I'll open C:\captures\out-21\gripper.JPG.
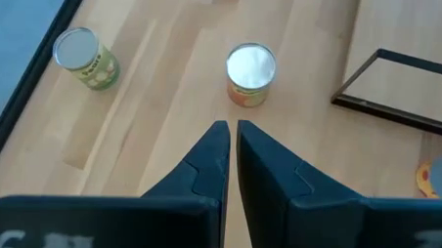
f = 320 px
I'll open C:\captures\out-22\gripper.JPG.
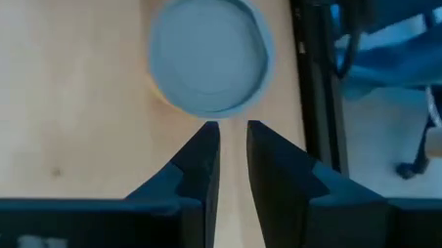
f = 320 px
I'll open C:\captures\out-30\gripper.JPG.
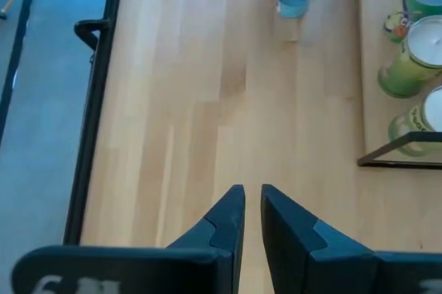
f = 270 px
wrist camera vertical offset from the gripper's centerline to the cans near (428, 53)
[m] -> Up: 0.056 m.
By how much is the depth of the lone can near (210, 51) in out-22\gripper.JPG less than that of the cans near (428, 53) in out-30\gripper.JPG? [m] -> 0.167 m.
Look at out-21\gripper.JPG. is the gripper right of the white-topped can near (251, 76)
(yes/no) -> No.
